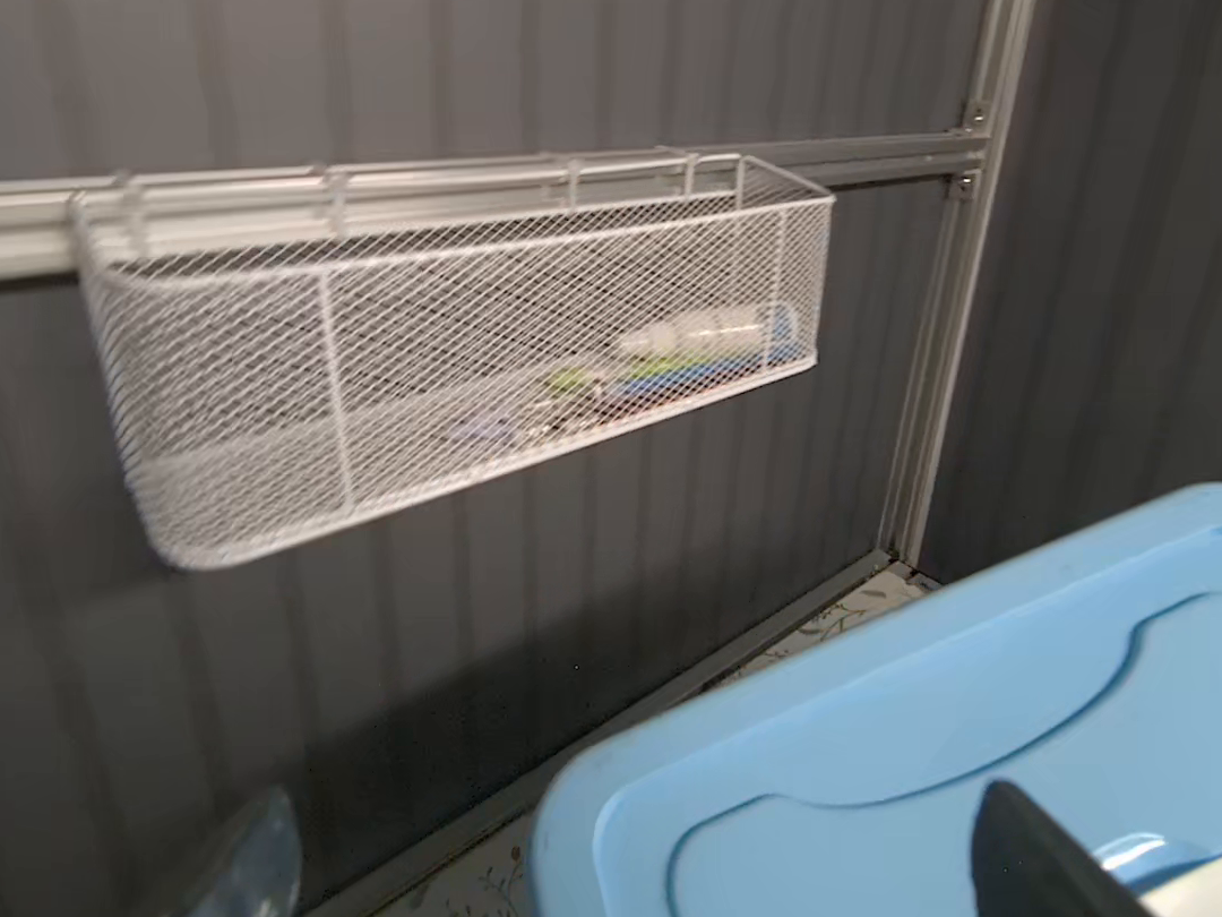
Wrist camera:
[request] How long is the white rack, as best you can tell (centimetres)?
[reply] 38.1 centimetres
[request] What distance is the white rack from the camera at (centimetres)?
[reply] 32.0 centimetres
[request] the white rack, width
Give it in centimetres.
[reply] 16.5 centimetres
